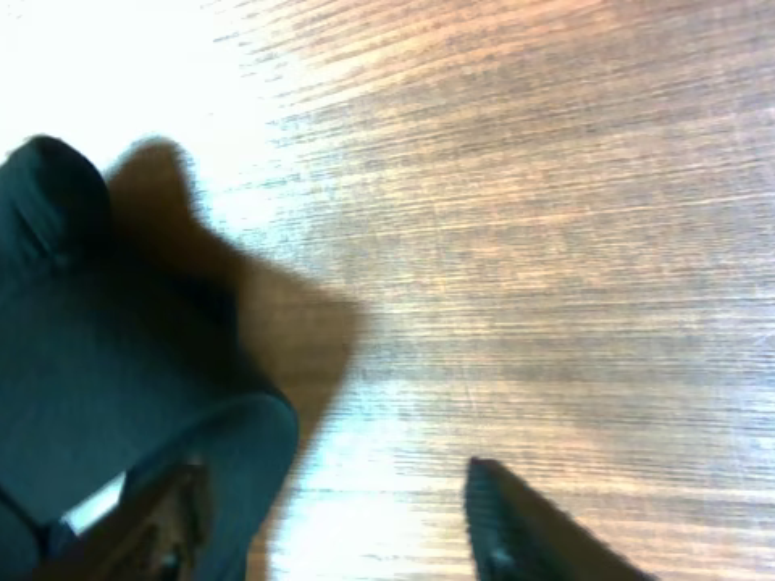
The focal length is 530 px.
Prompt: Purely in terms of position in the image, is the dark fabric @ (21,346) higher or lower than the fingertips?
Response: Higher.

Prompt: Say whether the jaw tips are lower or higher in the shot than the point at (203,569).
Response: Higher.

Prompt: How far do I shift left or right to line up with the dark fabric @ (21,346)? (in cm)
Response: 8.8 cm to the left.

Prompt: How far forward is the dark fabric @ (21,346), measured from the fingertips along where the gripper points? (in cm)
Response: Approximately 5.2 cm.

